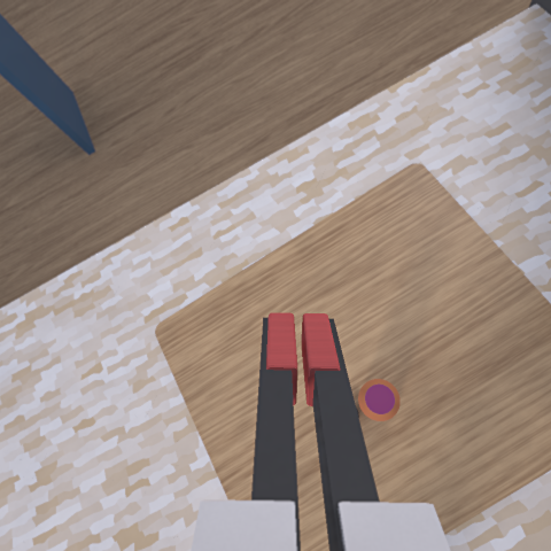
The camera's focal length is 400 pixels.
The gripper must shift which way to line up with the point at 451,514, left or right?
right

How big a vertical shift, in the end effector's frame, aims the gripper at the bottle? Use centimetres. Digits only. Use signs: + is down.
19.7

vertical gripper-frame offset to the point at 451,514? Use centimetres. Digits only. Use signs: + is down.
34.9

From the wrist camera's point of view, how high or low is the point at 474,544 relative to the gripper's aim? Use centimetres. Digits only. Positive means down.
36.9

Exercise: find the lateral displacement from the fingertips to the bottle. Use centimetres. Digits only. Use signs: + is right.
9.8

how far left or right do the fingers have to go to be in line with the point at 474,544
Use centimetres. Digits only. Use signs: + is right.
21.4

